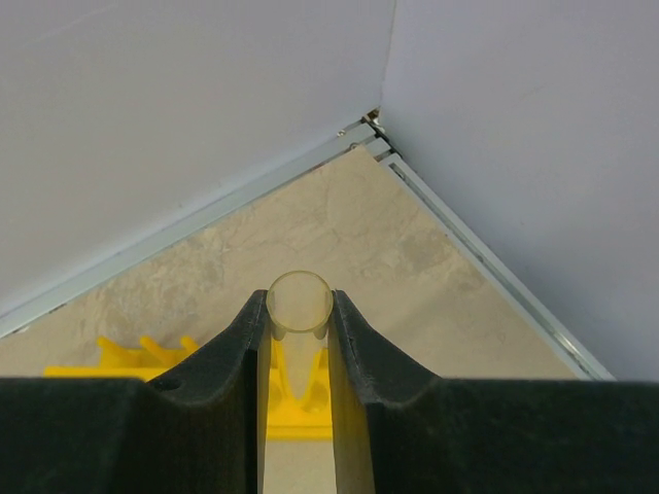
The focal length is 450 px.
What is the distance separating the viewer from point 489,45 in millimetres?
373

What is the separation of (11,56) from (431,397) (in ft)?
1.120

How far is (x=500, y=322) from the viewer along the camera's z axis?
1.401ft

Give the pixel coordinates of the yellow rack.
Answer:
[118,362]

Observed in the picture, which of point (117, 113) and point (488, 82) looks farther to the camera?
point (488, 82)

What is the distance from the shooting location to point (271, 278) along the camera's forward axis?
1.461ft

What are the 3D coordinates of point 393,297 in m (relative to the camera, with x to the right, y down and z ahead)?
(0.062, 0.049, 0.437)

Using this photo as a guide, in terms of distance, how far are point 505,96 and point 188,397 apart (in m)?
0.394

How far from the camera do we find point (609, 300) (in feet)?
1.329

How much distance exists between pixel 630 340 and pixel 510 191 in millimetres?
169

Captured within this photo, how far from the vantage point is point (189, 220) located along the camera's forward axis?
0.482m

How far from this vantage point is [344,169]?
0.513 m

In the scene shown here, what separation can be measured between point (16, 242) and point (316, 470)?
0.328 meters

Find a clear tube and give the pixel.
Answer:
[301, 301]

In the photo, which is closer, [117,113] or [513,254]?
[117,113]

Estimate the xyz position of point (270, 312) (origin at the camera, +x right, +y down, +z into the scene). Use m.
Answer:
(-0.018, 0.020, 0.134)

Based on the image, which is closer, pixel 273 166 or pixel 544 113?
pixel 544 113

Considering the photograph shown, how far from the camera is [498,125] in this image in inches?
16.13

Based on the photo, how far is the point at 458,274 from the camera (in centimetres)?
45.1
